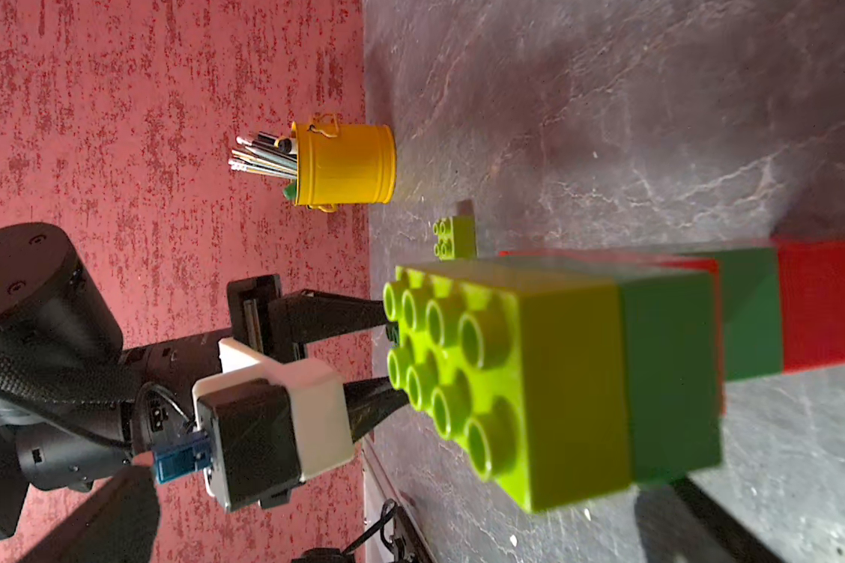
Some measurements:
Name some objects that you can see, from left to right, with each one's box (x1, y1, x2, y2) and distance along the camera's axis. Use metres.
1. yellow bucket: [292, 115, 396, 213], 0.576 m
2. green toy brick: [384, 260, 633, 512], 0.081 m
3. green toy brick: [433, 215, 477, 261], 0.395 m
4. green toy brick: [501, 252, 722, 485], 0.088 m
5. green toy brick: [652, 245, 784, 382], 0.134 m

